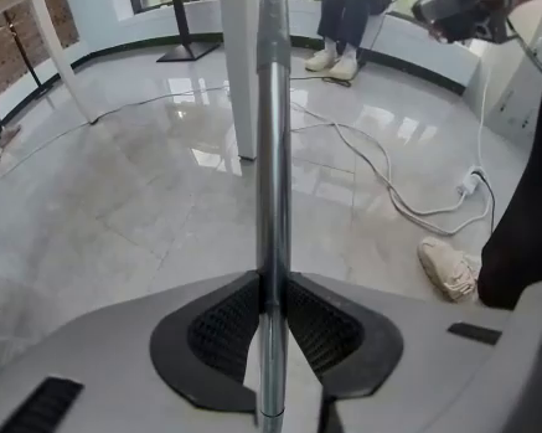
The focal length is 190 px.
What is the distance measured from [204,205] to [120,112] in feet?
2.370

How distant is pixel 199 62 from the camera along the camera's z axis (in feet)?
2.956

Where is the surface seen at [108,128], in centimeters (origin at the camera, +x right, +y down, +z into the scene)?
(-70.6, -35.5, 59.4)

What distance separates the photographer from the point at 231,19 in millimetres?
209

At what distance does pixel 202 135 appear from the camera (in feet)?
1.868

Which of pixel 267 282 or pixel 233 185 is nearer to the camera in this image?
pixel 267 282

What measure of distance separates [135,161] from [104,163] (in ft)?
0.464

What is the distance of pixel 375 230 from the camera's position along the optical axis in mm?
434

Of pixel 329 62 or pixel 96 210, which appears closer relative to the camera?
pixel 96 210

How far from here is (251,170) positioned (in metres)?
0.511

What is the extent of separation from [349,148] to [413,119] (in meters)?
0.463

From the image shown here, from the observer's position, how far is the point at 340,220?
447 millimetres

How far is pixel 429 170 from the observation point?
528 mm

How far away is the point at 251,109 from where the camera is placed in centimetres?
37.8

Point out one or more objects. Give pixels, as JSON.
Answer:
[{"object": "handle", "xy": [268, 117]}]

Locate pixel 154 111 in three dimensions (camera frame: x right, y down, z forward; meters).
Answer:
(-0.504, -0.438, 0.642)

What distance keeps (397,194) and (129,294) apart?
725 mm
